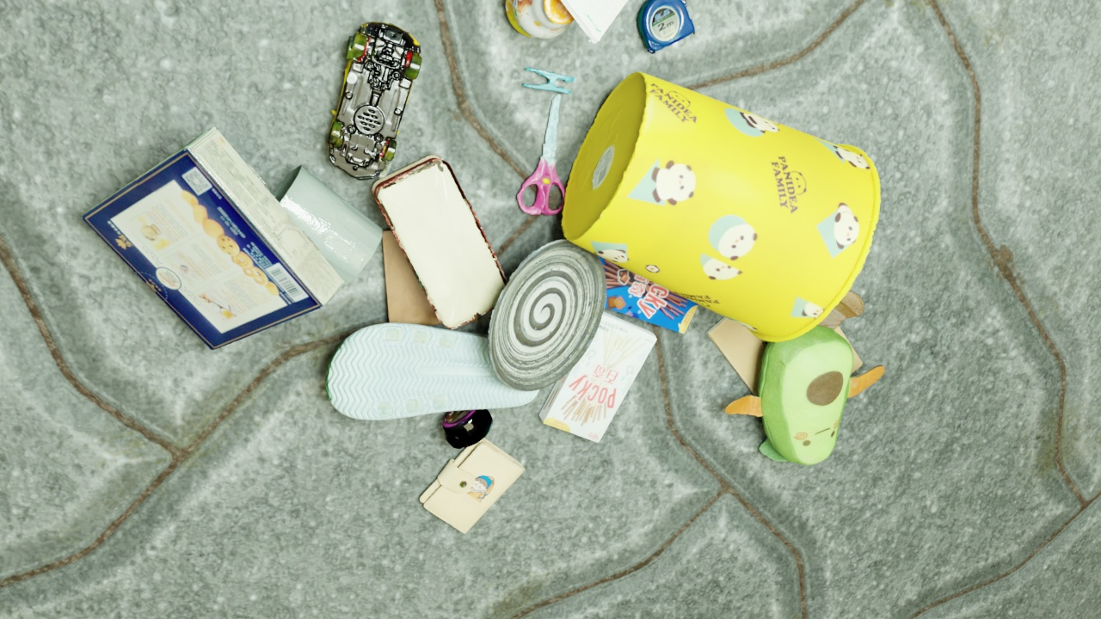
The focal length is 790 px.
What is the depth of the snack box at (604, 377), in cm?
97.8
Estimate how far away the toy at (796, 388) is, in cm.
101.9
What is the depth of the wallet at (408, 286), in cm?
87.9
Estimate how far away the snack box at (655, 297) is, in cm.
94.8
